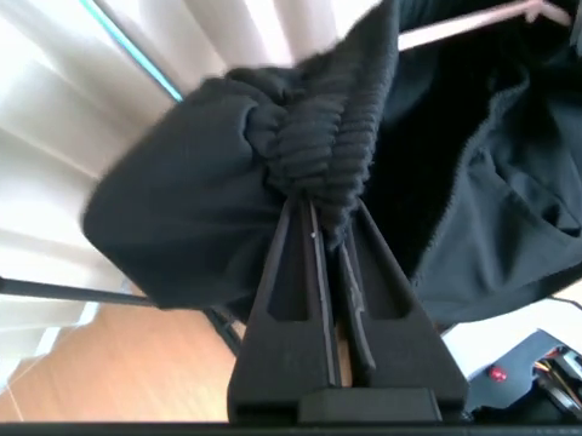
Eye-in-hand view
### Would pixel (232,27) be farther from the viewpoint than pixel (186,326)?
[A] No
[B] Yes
[A] No

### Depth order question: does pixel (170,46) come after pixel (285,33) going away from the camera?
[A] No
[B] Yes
[A] No

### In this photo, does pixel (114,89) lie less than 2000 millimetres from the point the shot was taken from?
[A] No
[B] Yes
[B] Yes

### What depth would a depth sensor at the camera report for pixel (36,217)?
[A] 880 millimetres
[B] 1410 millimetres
[A] 880 millimetres

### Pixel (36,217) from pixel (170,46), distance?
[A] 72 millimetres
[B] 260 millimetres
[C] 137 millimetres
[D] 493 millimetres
[D] 493 millimetres

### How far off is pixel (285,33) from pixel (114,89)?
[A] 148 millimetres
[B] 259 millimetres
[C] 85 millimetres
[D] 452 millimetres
[D] 452 millimetres

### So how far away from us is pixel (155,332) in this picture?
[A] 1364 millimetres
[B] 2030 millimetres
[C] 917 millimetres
[A] 1364 millimetres

